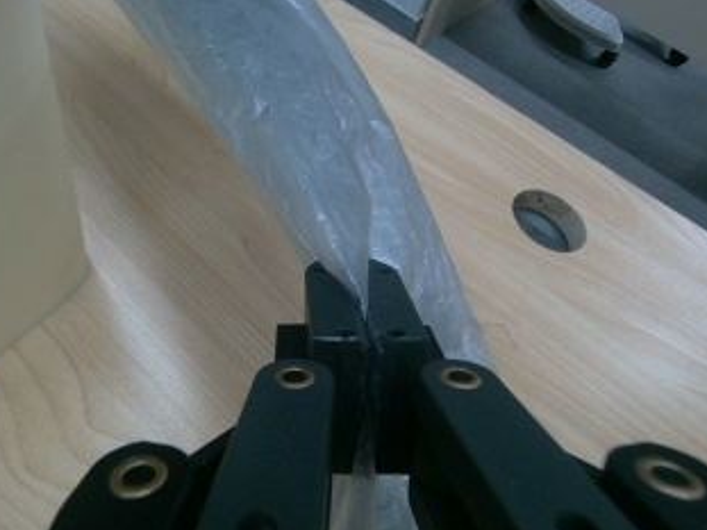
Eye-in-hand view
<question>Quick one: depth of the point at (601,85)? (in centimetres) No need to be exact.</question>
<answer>about 164 centimetres</answer>
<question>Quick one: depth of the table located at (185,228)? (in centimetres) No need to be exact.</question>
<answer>about 24 centimetres</answer>
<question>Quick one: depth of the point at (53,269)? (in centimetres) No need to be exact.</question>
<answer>about 19 centimetres</answer>
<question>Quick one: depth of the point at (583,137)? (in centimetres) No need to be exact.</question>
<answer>about 146 centimetres</answer>
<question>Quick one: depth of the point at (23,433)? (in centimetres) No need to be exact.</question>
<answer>about 17 centimetres</answer>
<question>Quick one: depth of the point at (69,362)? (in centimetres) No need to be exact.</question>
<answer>about 19 centimetres</answer>
